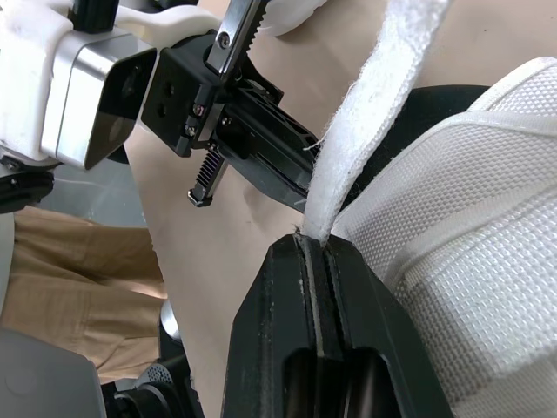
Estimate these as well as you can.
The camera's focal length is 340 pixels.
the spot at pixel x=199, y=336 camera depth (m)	0.212
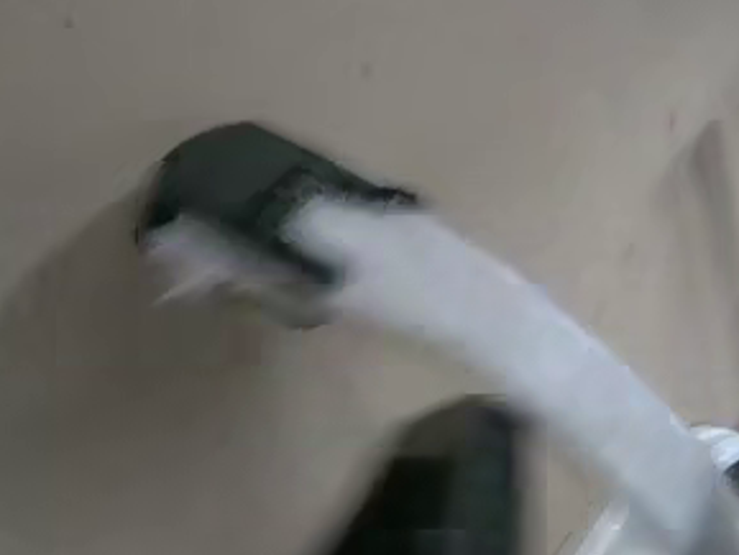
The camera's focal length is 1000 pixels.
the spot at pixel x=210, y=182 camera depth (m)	0.096
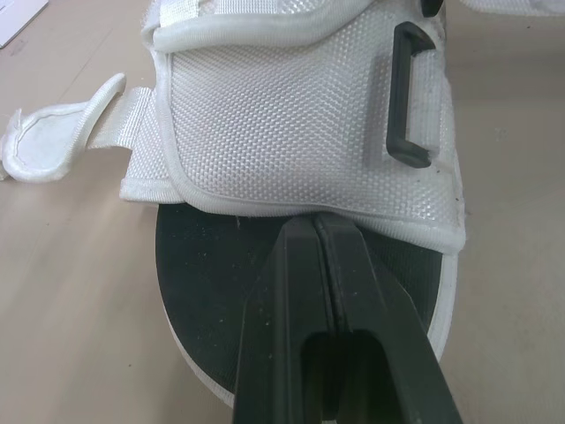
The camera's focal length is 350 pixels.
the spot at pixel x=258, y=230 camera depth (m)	0.098
